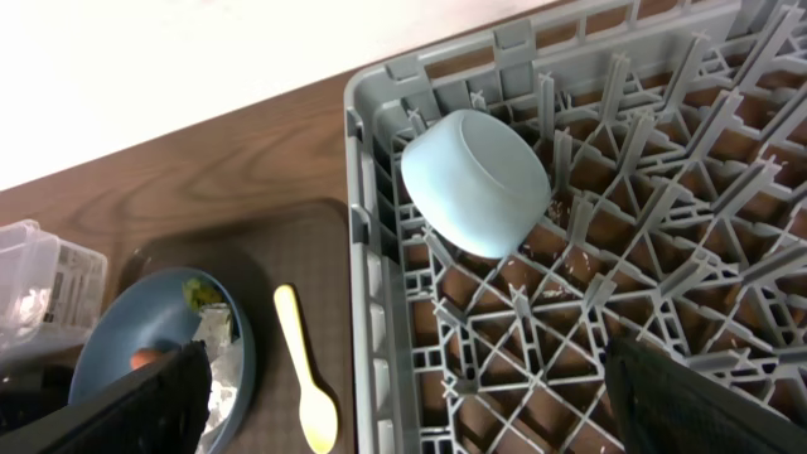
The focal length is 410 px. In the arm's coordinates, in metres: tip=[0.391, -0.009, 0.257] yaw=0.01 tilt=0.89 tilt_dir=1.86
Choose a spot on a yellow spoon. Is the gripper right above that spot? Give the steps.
Yellow spoon: at (318, 409)
Where the gripper would land: (506, 395)
Error right in the picture ≈ -0.160 m
Error up in the picture ≈ -0.010 m
Picture right, in the arm's axes = (cos(yaw), sin(yaw)) = (cos(0.01), sin(0.01)) = (1.000, 0.010)
Picture up, in the arm's axes = (-sin(yaw), cos(yaw)) = (-0.010, 1.000)
Move = error right * picture right + error up * picture up = -0.160 * (1.000, 0.010) + (-0.010) * (-0.010, 1.000) = (-0.160, -0.012) m
Goal = tip + move = (0.391, -0.009) + (-0.160, -0.012) = (0.231, -0.021) m
Distance to move = sqrt((-0.160)^2 + (-0.012)^2) = 0.160 m
Lined up (within 0.02 m)? 0.160 >= 0.02, so no
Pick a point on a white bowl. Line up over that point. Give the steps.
White bowl: at (472, 169)
Where the gripper would land: (506, 395)
Error right in the picture ≈ -0.001 m
Error up in the picture ≈ 0.144 m
Picture right, in the arm's axes = (cos(yaw), sin(yaw)) = (cos(0.01), sin(0.01)) = (1.000, 0.010)
Picture up, in the arm's axes = (-sin(yaw), cos(yaw)) = (-0.010, 1.000)
Move = error right * picture right + error up * picture up = -0.001 * (1.000, 0.010) + 0.144 * (-0.010, 1.000) = (-0.002, 0.144) m
Goal = tip + move = (0.391, -0.009) + (-0.002, 0.144) = (0.389, 0.135) m
Distance to move = sqrt((-0.002)^2 + 0.144^2) = 0.144 m
Lined up already (within 0.02 m)? 0.144 >= 0.02, so no
